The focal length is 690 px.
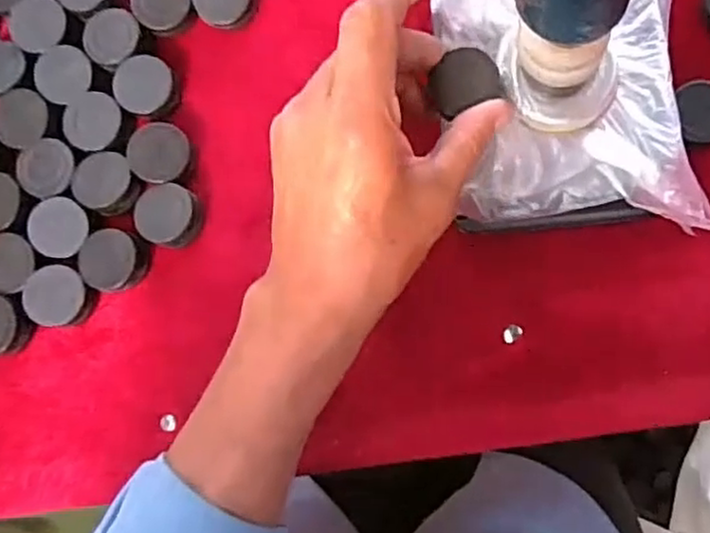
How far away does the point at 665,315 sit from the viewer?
339 millimetres

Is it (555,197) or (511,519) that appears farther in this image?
(511,519)

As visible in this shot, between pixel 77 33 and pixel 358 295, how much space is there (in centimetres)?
25.0

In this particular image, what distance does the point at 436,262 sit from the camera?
35.3 cm

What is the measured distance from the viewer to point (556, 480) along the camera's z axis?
51.9 cm

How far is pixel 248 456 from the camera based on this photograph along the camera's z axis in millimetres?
296

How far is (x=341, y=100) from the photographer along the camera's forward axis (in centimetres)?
25.3

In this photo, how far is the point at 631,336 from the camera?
1.128ft

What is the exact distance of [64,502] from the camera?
0.394m

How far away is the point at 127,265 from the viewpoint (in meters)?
0.389

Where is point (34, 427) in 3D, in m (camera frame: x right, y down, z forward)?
(-0.168, 0.086, 0.399)

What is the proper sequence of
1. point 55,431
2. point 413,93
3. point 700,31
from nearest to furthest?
point 413,93
point 700,31
point 55,431

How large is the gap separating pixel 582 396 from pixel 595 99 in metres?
0.150

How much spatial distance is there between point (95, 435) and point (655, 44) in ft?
1.155

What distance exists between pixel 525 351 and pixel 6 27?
344 mm

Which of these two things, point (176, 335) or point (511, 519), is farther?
point (511, 519)

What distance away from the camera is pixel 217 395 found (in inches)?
12.12

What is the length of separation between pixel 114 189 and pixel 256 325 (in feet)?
0.478

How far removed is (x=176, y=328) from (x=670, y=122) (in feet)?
0.900

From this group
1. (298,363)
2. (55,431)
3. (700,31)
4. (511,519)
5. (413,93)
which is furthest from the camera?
(511,519)

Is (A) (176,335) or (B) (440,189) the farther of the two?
(A) (176,335)

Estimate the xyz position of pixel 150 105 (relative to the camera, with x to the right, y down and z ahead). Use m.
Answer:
(-0.109, -0.088, 0.399)

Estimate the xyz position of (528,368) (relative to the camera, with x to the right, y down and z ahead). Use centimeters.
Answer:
(9.1, 5.3, 35.3)
